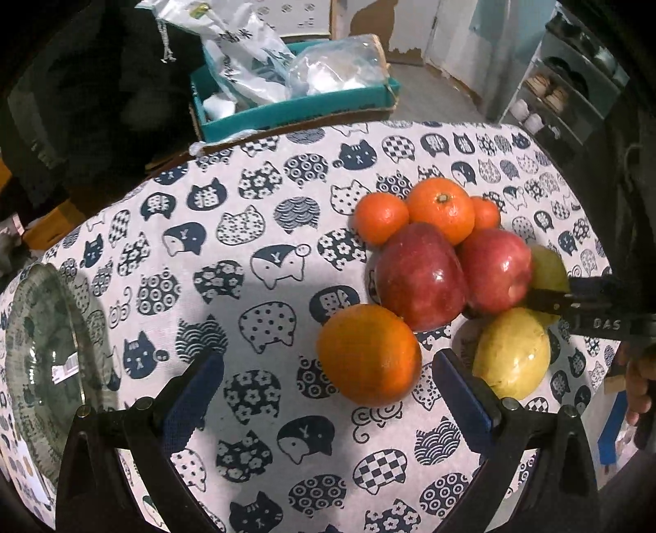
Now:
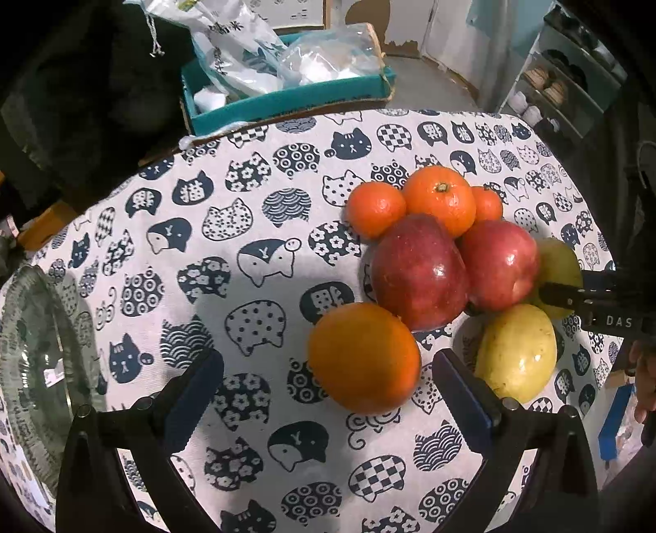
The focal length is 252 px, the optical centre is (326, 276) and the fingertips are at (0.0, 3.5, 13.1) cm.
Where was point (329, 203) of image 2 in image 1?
[336, 212]
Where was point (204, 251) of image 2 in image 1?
[218, 255]
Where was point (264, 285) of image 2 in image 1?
[276, 288]
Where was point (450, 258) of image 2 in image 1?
[449, 264]
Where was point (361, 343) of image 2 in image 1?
[365, 342]
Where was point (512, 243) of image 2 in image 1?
[507, 251]
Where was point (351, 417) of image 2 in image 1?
[356, 412]
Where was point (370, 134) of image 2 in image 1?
[375, 146]
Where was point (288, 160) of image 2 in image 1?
[298, 170]
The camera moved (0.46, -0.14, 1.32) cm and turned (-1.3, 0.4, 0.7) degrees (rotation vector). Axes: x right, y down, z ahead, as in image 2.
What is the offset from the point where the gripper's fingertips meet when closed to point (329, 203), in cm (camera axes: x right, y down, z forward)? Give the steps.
Same point in image 1: (336, 212)
Lens distortion: small
With the camera's turn undone = (336, 212) rotated by (1.3, -0.4, -0.7) degrees = (333, 206)
Disparity in x = 333 - 329 = 4 px, too small to triangulate
Estimated depth ≈ 20.4 cm
Right of the camera ≈ 0.2 cm
Down from the camera ≈ -6.1 cm
From the fingertips = (right, down, depth) - fingertips = (0.2, -6.1, 20.4) - (0.0, 3.5, 13.1) = (0.2, -9.6, 7.3) cm
Would closing now pinch that exact spot? no
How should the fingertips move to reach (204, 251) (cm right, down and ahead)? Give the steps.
Same point in image 1: (218, 255)
Lens distortion: too large to triangulate
Estimated depth ≈ 17.5 cm
Right of the camera ≈ -9.2 cm
Down from the camera ≈ -1.9 cm
From the fingertips = (right, down, depth) - fingertips = (-9.2, -1.9, 17.5) - (0.0, 3.5, 13.1) = (-9.2, -5.4, 4.4) cm
Would closing now pinch that exact spot? no
